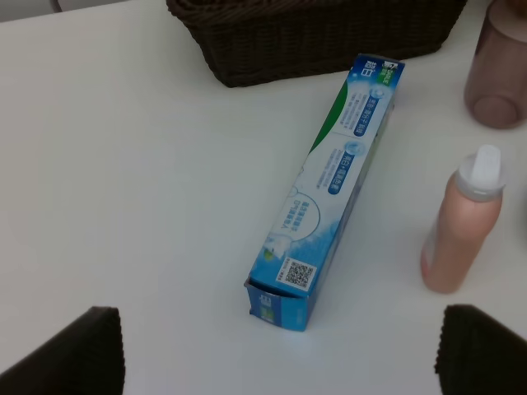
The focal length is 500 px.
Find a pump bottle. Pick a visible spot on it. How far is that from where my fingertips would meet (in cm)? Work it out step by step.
Where the fingertips would meet: at (282, 322), depth ≈ 12.4 cm
Pump bottle: at (461, 231), depth ≈ 30.0 cm
Ahead = object depth − fingertip depth = 30.0 − 12.4 = 17.6 cm
Right of the fingertips ≈ 11.2 cm
Down from the fingertips ≈ -1.2 cm
Distance = √(ahead² + right² + down²) = √(17.6² + 11.2² + (-1.2)²) = 20.9 cm
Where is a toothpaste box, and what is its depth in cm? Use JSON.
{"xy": [329, 185], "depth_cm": 35.4}
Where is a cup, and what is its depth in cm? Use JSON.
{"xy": [498, 62], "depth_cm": 39.9}
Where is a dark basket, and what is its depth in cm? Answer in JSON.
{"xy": [321, 34], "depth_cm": 45.8}
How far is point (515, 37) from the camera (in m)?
0.374
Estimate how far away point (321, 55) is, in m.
0.481
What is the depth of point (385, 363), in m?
0.338
